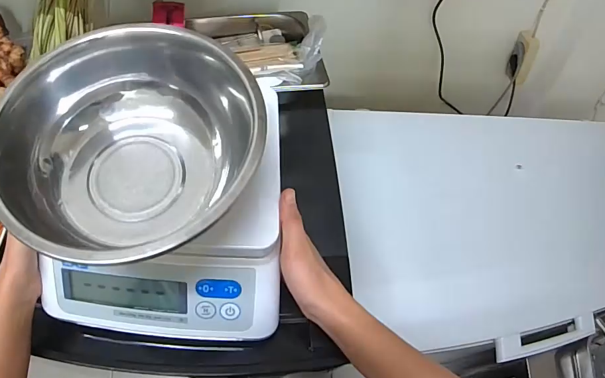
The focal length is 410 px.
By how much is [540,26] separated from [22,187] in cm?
115.2

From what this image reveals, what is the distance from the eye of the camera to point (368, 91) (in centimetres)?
100.8

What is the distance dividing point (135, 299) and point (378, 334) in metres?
0.228

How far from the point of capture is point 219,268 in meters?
0.362

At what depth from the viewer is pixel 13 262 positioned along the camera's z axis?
11.95 inches

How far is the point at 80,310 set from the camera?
1.150ft

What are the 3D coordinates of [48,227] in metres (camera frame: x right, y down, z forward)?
(-0.214, 0.040, 0.298)

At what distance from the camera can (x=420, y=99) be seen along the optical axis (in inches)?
42.89

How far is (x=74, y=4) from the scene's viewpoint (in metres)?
0.447

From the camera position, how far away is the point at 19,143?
0.280 m

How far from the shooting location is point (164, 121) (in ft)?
1.285

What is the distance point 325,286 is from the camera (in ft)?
1.139

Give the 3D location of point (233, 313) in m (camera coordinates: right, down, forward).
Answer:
(-0.062, 0.120, 0.373)

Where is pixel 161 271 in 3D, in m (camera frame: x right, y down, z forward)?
(-0.128, 0.080, 0.357)
